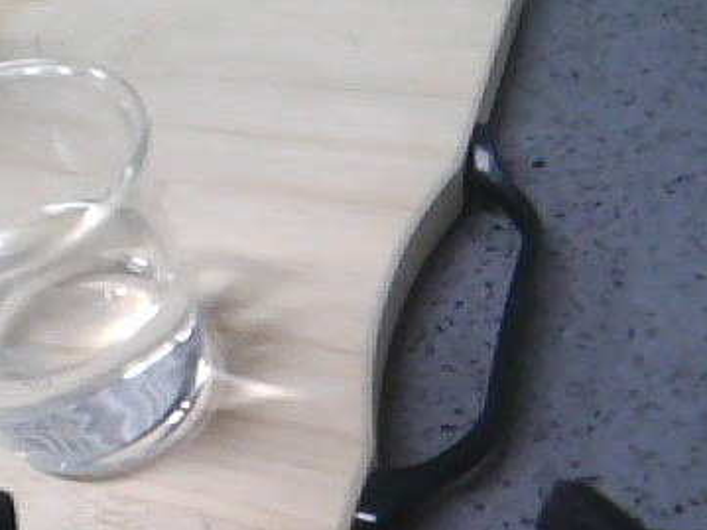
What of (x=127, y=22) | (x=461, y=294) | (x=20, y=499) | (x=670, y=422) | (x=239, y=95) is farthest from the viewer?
(x=127, y=22)

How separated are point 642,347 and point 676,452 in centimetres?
2.5

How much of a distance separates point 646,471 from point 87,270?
0.108 m

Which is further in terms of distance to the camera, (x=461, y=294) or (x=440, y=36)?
(x=440, y=36)

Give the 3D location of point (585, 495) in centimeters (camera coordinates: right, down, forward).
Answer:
(2.7, 2.7, 11.3)

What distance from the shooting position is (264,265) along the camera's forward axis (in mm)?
202

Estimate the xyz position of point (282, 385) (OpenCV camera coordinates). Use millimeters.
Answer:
(-13, 23, 180)

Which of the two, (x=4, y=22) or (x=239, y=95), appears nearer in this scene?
(x=239, y=95)

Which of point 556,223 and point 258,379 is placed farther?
point 556,223

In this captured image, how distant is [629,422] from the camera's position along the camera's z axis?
190 millimetres

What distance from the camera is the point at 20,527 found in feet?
0.535

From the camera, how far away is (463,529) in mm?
177

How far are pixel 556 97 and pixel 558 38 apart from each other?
2.7 centimetres

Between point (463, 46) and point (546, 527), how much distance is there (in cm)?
15.9

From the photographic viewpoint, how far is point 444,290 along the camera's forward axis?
217mm

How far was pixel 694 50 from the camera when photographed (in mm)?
268

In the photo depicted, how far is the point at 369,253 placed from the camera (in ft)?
0.662

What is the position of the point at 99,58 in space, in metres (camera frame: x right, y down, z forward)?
(-0.069, -0.056, 0.262)

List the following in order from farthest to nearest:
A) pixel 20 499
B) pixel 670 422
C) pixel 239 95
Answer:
1. pixel 239 95
2. pixel 670 422
3. pixel 20 499

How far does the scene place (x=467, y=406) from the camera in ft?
0.638

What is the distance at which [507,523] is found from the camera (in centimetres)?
17.7

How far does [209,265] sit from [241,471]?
0.052 metres

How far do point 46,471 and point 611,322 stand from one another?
11.8 centimetres
